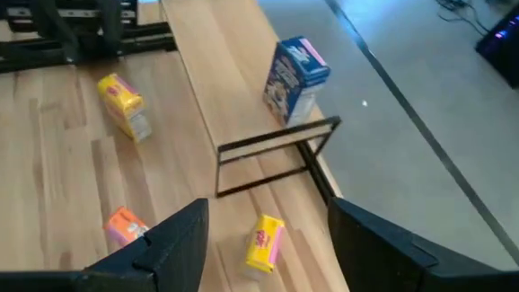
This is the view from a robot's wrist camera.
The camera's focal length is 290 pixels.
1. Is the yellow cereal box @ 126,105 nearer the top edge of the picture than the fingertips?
Yes.
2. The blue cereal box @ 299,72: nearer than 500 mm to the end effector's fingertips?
yes
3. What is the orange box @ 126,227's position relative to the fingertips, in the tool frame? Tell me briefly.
It's 171 mm to the left, 169 mm down and 239 mm forward.
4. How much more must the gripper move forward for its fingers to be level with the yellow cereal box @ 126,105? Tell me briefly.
395 mm from the fingertips.
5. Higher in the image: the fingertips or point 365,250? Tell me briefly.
In the image, the fingertips appear higher than point 365,250.
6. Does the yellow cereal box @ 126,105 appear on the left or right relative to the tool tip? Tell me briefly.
My answer: left.
